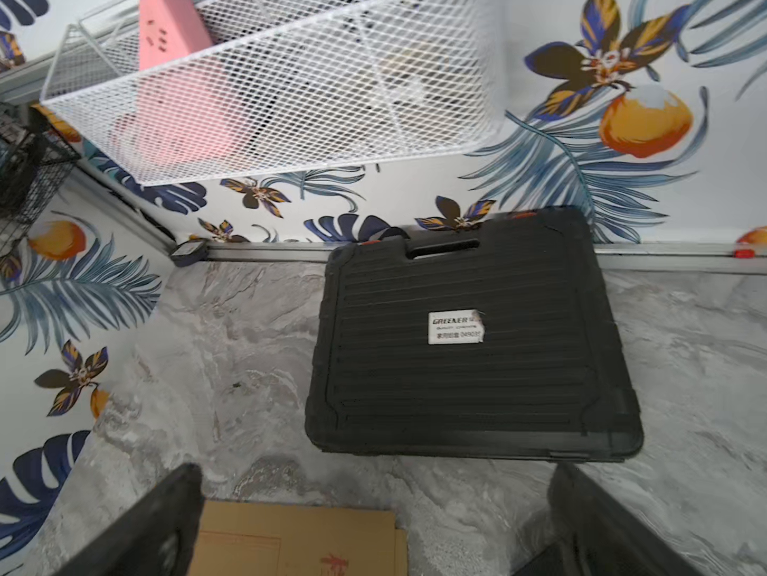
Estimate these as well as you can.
How far do the fingertips need to slide left or right to match up with the ribbed black case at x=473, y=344? Measure in cm. Positive means left.
-11.2

